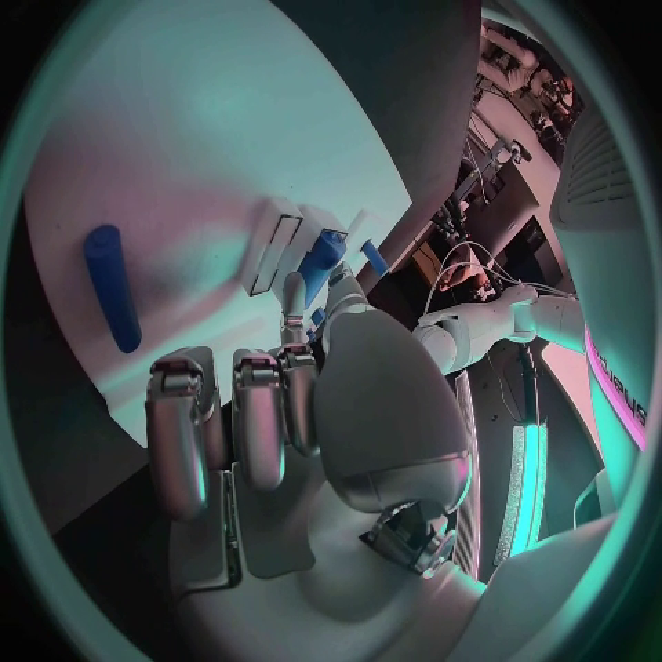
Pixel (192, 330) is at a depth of 11.5 cm.
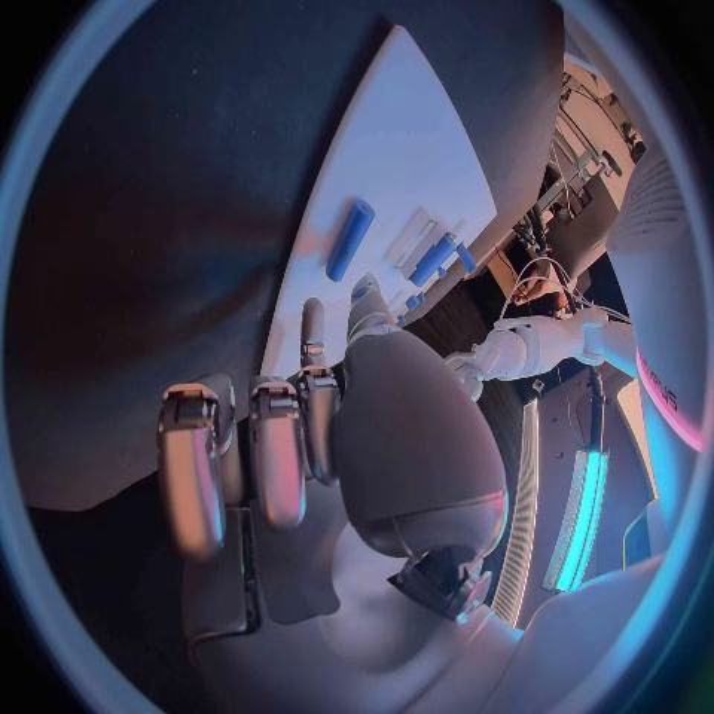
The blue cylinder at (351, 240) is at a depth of 11.4 cm.
